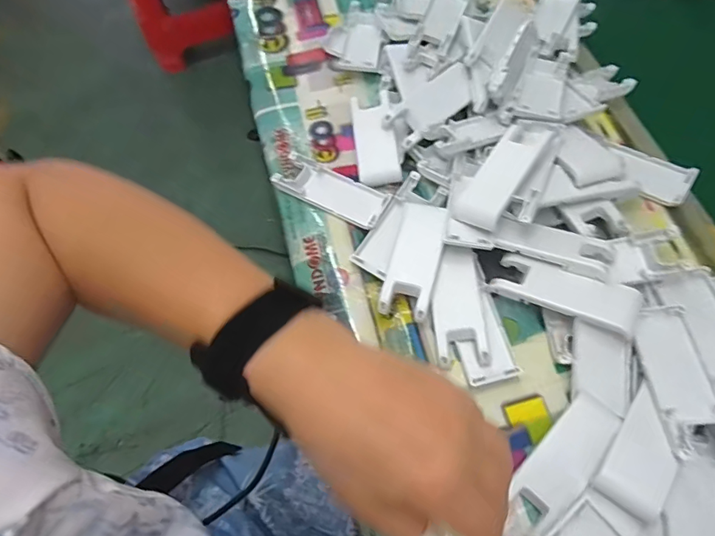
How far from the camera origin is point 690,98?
2.041 ft

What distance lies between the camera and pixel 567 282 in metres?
0.361

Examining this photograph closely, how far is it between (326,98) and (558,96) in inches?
8.80

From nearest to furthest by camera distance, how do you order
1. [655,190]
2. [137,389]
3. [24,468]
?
[24,468]
[655,190]
[137,389]

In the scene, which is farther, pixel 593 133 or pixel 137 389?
pixel 137 389

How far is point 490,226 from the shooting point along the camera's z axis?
37.9 centimetres

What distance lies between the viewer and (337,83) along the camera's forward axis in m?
0.502

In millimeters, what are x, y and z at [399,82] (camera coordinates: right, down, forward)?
(42, -184, 476)

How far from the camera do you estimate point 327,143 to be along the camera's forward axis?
0.467 metres

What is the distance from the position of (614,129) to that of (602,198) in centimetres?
10.5

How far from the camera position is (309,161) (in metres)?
0.448

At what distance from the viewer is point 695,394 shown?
32.0 centimetres

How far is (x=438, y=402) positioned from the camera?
0.720ft

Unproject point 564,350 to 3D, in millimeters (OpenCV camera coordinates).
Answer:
(154, 61, 358)

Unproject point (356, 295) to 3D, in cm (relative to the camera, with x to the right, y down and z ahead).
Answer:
(-0.1, 2.3, 40.0)

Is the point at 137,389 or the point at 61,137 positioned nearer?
the point at 137,389

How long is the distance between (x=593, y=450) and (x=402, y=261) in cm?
19.0

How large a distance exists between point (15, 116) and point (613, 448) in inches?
66.59

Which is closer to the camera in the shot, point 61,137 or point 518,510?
point 518,510

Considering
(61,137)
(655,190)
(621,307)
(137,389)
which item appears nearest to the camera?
(621,307)

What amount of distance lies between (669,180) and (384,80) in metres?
0.276

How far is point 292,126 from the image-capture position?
0.478 metres

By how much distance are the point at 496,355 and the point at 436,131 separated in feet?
0.662
